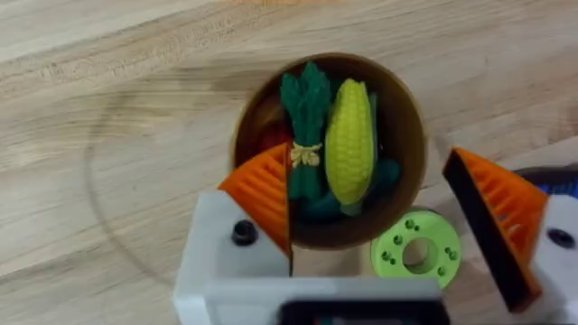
The object referred to as the vegetable is roughly 10.7 centimetres long.
In reality, the vegetable is 3.7 centimetres wide.
The estimated distance from the bucket seen at x=407, y=117 to the vegetable seen at x=349, y=140 is 6.2 centimetres.
